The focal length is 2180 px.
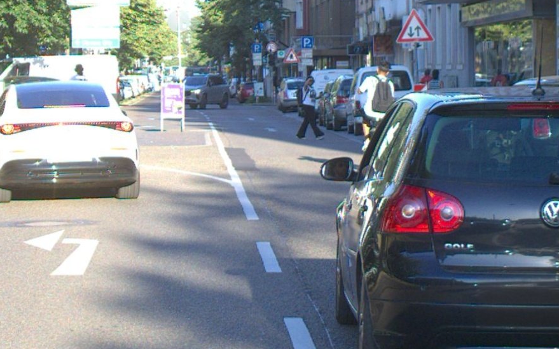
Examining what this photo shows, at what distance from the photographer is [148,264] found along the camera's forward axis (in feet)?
57.3

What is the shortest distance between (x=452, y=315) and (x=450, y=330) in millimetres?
110

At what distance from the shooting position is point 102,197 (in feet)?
86.9

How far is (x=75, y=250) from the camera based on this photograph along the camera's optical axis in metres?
19.0

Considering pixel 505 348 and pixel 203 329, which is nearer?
pixel 505 348

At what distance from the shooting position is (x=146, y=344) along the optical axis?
12.4m

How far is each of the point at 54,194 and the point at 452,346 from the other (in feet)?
58.9

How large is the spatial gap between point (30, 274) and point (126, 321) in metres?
3.32

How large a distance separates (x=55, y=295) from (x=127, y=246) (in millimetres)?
4236

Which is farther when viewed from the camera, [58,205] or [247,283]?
[58,205]

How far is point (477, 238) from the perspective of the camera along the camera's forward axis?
32.1 feet

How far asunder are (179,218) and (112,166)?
2.71m

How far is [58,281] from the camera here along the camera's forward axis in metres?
16.1

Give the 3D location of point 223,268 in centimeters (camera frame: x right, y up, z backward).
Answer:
(-44, -73, -1707)

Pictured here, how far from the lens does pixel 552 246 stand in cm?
968

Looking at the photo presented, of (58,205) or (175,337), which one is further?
(58,205)

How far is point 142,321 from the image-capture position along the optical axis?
13.5 meters

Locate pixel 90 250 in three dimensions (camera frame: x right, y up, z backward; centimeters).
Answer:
(-164, -66, -1889)

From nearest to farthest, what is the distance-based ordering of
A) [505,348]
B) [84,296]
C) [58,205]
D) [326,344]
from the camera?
[505,348], [326,344], [84,296], [58,205]

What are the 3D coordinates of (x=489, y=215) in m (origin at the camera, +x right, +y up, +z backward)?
(0.93, -0.18, -9.77)

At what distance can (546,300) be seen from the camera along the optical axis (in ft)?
31.2

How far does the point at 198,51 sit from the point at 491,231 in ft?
154

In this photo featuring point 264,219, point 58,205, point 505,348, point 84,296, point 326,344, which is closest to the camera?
point 505,348
